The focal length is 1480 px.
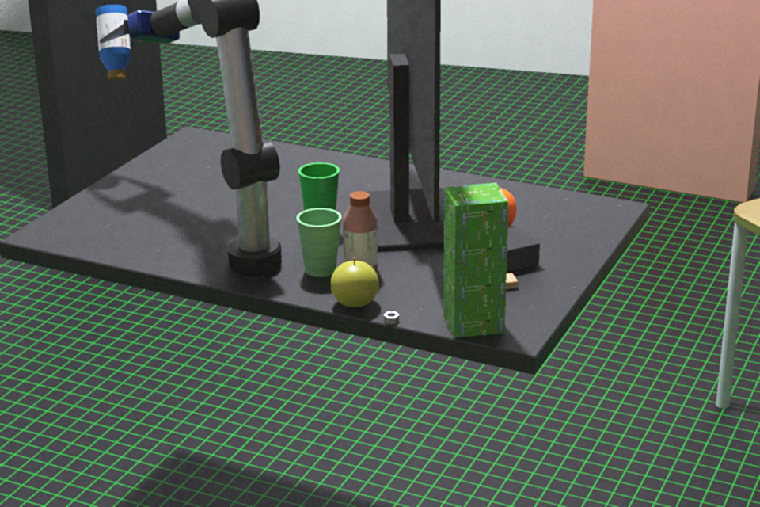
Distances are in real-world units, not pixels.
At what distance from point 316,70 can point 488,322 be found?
3.224m

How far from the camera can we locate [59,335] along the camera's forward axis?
11.449 ft

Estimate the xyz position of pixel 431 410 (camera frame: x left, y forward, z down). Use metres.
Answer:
(-0.111, 3.173, 0.336)

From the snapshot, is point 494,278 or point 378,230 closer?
point 494,278

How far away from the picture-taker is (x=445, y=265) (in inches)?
83.02

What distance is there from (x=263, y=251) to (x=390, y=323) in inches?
10.32

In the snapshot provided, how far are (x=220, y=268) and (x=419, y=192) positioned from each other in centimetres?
41.5

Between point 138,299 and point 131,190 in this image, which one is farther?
point 138,299

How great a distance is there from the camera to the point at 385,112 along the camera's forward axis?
15.820ft

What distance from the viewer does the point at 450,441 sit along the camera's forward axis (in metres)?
3.064

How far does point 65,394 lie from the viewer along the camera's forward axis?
3.250 metres

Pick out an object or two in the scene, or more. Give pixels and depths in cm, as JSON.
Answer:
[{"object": "monitor", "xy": [412, 129], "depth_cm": 232.3}, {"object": "bottle", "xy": [114, 47], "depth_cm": 255.9}]

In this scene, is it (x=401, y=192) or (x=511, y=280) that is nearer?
(x=511, y=280)

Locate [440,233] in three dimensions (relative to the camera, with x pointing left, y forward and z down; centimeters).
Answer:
(-9.8, 238.8, -3.3)

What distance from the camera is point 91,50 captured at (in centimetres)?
405.6

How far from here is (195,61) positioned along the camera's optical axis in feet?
17.420

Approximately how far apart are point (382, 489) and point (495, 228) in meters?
1.023

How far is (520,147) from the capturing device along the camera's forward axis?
14.861 feet
